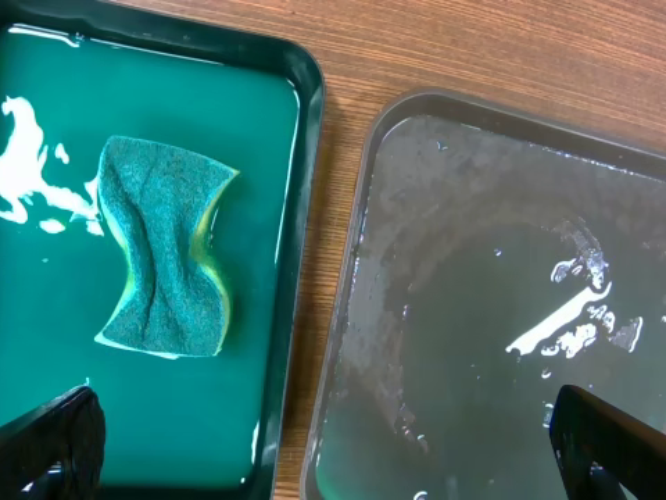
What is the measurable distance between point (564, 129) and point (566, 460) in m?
0.275

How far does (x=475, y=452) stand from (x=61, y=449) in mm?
300

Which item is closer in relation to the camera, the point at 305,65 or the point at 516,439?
the point at 305,65

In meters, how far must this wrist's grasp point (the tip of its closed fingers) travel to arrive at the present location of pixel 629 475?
0.055

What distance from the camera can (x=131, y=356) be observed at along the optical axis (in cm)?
26.1

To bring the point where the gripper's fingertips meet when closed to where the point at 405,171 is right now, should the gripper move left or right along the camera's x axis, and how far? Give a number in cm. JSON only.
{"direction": "right", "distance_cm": 4.9}

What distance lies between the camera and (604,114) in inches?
12.89

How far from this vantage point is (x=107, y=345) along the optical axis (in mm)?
258

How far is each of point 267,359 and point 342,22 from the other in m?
0.214

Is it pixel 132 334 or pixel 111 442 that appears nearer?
pixel 132 334

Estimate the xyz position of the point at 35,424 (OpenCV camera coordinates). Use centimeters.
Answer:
(-5.0, 2.9, 7.4)

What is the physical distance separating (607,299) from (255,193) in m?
0.267

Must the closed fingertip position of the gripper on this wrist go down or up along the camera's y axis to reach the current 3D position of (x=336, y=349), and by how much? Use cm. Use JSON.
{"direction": "down", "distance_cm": 3.0}

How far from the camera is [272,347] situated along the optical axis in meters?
0.277

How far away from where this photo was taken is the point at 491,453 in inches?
12.65

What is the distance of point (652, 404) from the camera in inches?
13.77

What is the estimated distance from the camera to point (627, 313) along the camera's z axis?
0.339 metres

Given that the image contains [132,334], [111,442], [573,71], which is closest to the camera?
[132,334]

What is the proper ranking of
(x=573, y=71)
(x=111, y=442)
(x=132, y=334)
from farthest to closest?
1. (x=573, y=71)
2. (x=111, y=442)
3. (x=132, y=334)

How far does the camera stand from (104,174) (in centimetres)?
22.8

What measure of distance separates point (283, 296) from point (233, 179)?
0.249ft

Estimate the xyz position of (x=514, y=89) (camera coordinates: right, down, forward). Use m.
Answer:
(0.124, -0.110, 0.310)

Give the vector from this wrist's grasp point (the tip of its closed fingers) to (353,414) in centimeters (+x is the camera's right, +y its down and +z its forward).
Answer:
(1.5, 7.4, 20.0)

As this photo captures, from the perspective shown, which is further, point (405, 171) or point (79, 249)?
point (405, 171)

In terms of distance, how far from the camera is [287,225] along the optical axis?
0.275 m

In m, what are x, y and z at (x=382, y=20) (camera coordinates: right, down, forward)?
(0.031, -0.146, 0.286)

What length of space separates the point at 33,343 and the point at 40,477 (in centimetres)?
20.9
